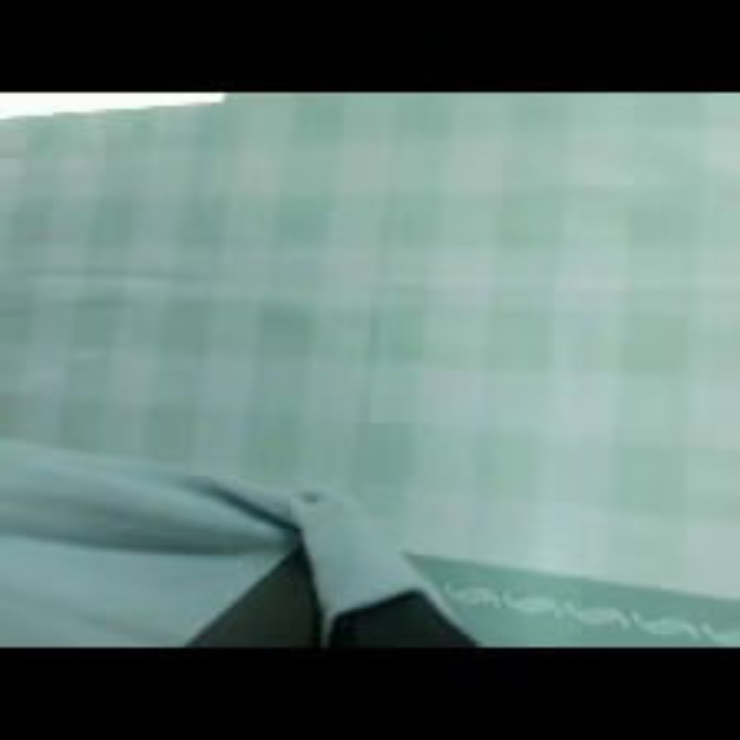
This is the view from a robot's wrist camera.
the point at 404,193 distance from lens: 52.5 centimeters
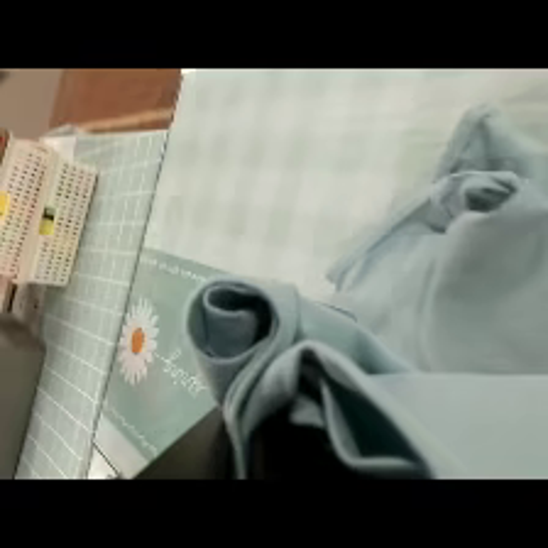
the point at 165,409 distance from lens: 72.4 centimeters
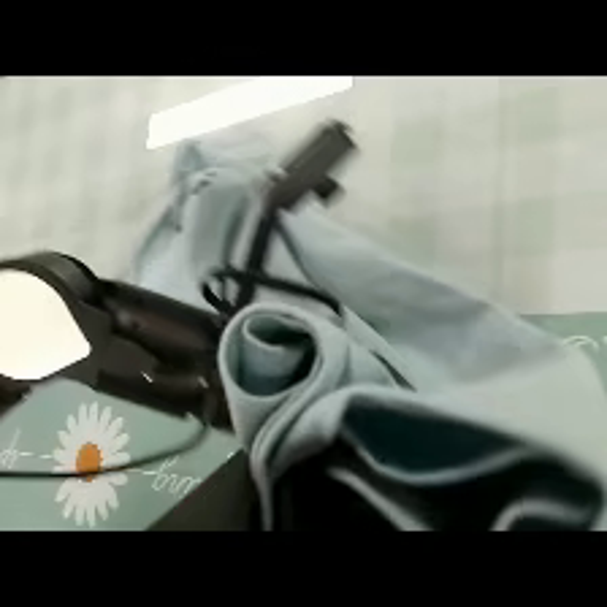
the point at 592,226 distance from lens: 37.9 centimeters
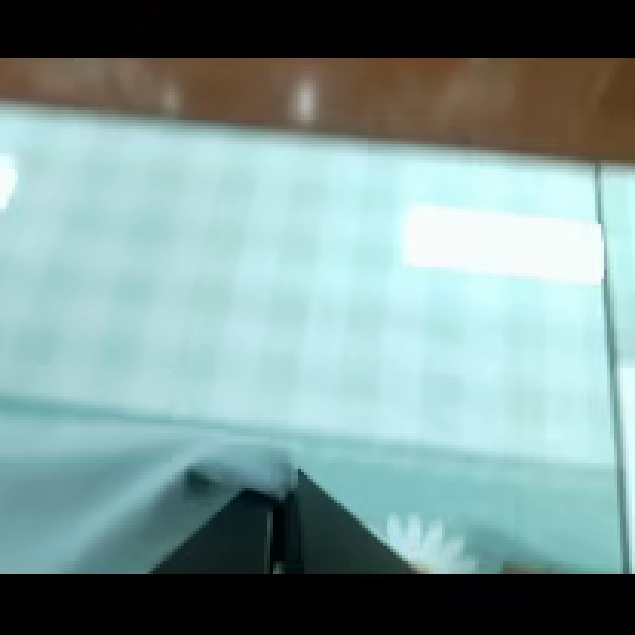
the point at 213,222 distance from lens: 76.9 centimeters
